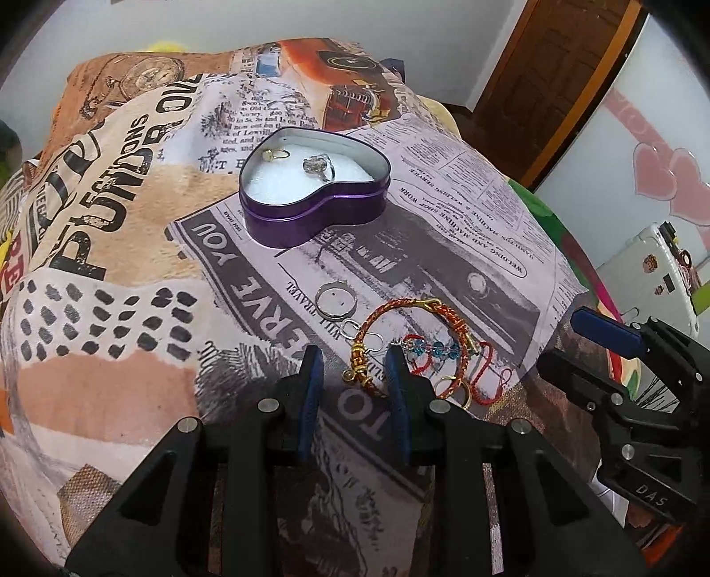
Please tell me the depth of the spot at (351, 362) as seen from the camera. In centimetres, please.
about 12.5 centimetres

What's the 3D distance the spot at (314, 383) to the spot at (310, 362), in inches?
about 0.4 inches

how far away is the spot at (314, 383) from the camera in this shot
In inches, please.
about 3.8 inches

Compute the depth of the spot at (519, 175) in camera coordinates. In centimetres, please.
about 149.0 centimetres

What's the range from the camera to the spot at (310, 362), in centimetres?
about 10.3 centimetres

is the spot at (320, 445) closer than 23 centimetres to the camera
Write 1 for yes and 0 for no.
1

